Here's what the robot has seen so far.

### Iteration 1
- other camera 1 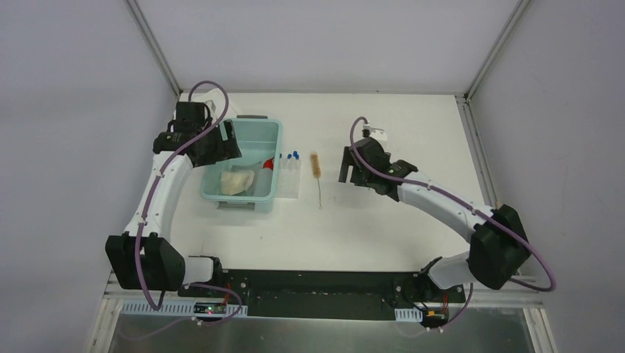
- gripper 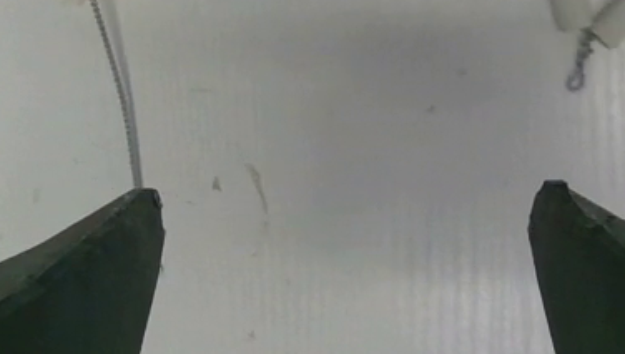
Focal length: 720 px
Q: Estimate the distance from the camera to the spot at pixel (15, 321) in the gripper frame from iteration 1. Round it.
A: That's 9 cm.

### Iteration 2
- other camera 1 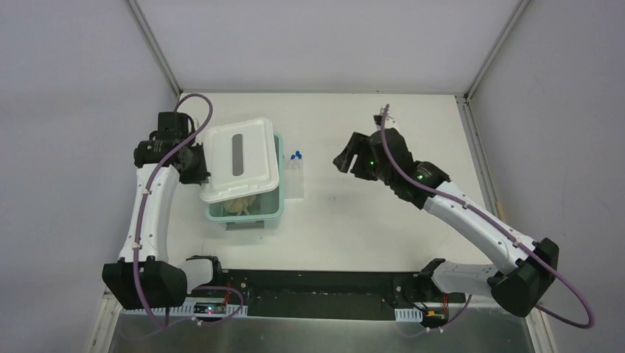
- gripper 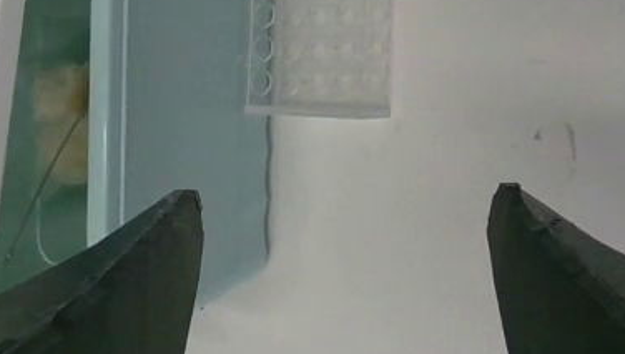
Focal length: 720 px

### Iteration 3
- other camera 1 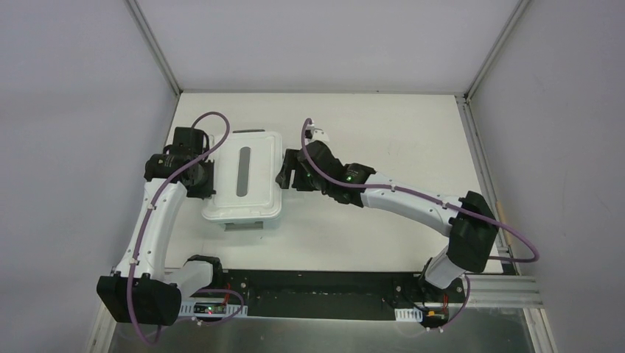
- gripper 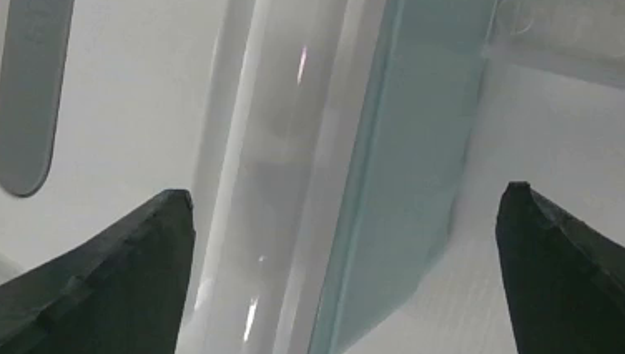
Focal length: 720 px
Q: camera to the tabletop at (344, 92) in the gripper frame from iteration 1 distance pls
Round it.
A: It's roughly 26 cm from the lens.
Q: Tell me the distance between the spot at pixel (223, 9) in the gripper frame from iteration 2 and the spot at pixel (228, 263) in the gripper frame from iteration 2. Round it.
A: Estimated: 14 cm.
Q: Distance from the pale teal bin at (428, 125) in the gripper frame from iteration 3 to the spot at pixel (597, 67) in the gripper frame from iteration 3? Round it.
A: Looks like 8 cm.
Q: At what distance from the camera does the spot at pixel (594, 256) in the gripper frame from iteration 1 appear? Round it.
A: It's roughly 11 cm from the lens.
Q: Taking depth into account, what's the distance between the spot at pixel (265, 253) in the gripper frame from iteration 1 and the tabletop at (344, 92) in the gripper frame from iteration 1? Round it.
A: 7 cm
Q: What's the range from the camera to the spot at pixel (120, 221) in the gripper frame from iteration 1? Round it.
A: 12 cm or so.
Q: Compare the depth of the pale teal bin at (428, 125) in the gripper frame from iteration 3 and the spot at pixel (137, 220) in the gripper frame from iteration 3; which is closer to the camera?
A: I'd say the spot at pixel (137, 220) in the gripper frame from iteration 3.
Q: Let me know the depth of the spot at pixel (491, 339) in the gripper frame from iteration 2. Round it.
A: I'd estimate 37 cm.
